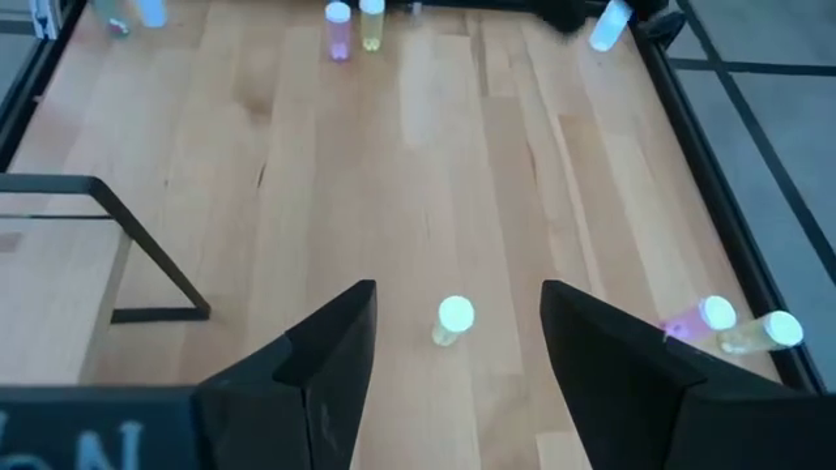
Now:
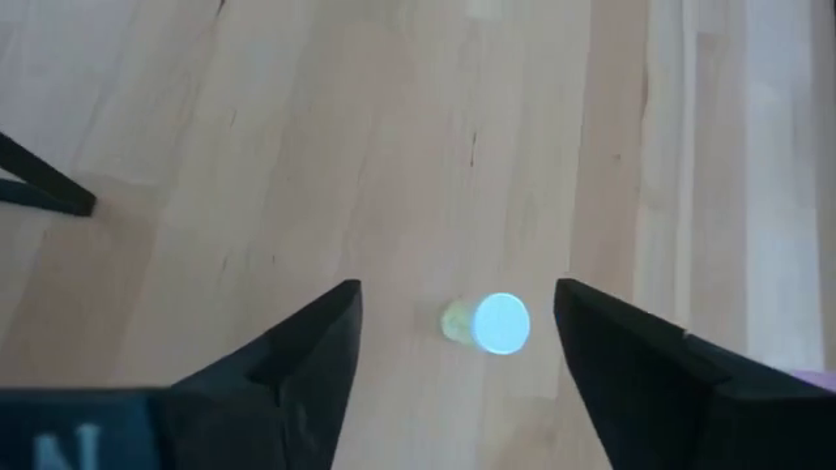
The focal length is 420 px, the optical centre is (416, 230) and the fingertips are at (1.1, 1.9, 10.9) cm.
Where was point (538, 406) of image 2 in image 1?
[513, 381]
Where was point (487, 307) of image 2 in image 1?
[445, 304]
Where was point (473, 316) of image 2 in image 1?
[438, 311]
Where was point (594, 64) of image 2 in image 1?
[493, 153]
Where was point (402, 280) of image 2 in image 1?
[400, 314]
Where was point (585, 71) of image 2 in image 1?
[488, 159]
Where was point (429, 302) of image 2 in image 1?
[420, 323]
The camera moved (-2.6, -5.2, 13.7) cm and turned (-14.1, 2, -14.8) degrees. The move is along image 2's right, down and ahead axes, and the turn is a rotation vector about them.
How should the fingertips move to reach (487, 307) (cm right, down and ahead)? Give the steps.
Match in image 1: (445, 304)
Lens distortion: small
Corrected for the turn = (445, 304) rotated by (14.1, -2, 14.8) degrees = (424, 204)
Shift in y = 204 - 307 = -103 px
Pixels from centre = 204 - 230 = -26 px
Depth = (focal length * move down - pixels from centre * move ahead) / shift = (420 * (-5.2) - (-26) * 13.7) / (-103) = (-2184 - (-356.2)) / (-103) = -1827.8 / (-103) = 17.7 cm
Right of the camera = (x - centre x) * depth / focal length = (487 - 416) * 17.7 / 420 = 3.0 cm
Down from the camera = (y - centre y) * depth / focal length = (307 - 230) * 17.7 / 420 = 3.2 cm
Offset = (right, down, depth) - fingertips = (3.0, 3.2, 17.7) - (1.1, 1.9, 10.9) = (1.9, 1.3, 6.8) cm
If I closed now, would that point be between the fingertips? no
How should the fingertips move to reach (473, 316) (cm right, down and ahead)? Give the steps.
Match in image 1: (438, 311)
Lens distortion: small
Corrected for the turn = (438, 311) rotated by (14.1, -2, 14.8) degrees = (415, 209)
Shift in y = 209 - 316 = -107 px
Pixels from centre = 209 - 230 = -21 px
Depth = (focal length * move down - pixels from centre * move ahead) / shift = (420 * (-5.2) - (-21) * 13.7) / (-107) = (-2184 - (-287.7)) / (-107) = -1896.3 / (-107) = 17.7 cm
Right of the camera = (x - centre x) * depth / focal length = (473 - 416) * 17.7 / 420 = 2.4 cm
Down from the camera = (y - centre y) * depth / focal length = (316 - 230) * 17.7 / 420 = 3.6 cm
Offset = (right, down, depth) - fingertips = (2.4, 3.6, 17.7) - (1.1, 1.9, 10.9) = (1.3, 1.7, 6.8) cm
If I closed now, would that point be between the fingertips? no
